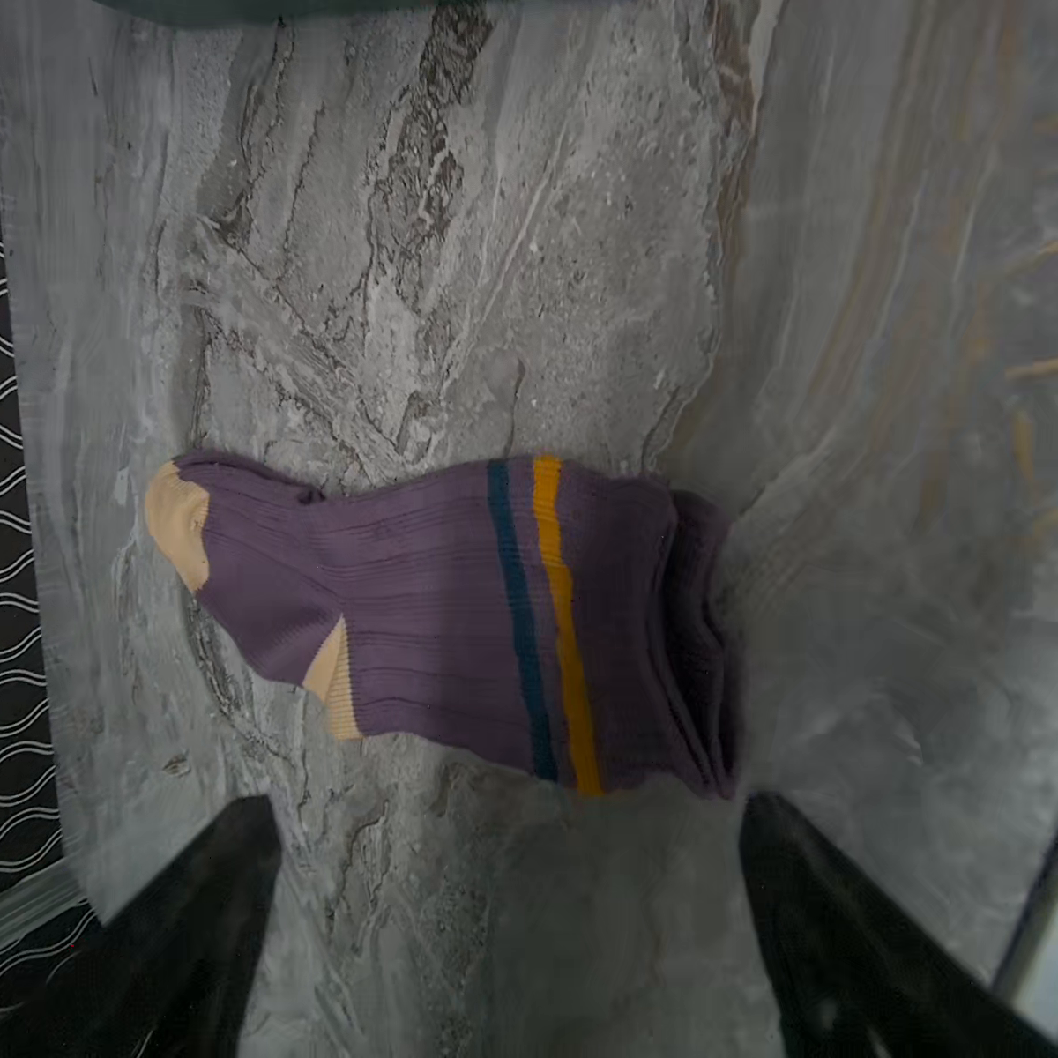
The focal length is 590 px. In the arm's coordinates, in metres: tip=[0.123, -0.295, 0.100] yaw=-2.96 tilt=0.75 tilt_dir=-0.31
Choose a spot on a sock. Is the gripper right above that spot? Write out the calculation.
Sock: at (481, 604)
Going straight down, the gripper lands at: (704, 668)
Offset right in the image ~ -0.081 m
Offset up in the image ~ 0.001 m
Image right, in the arm's axes = (cos(yaw), sin(yaw)) = (cos(-2.96), sin(-2.96)) = (-0.984, -0.181)
Image up, in the arm's axes = (-sin(yaw), cos(yaw)) = (0.181, -0.984)
Move = offset right * image right + offset up * image up = -0.081 * (-0.984, -0.181) + 0.001 * (0.181, -0.984) = (0.080, 0.014) m
Goal = tip + move = (0.123, -0.295) + (0.080, 0.014) = (0.203, -0.281) m
Length of the move = sqrt(0.080**2 + 0.014**2) = 0.081 m
Lined up (within 0.02 m)? 0.081 >= 0.02, so no
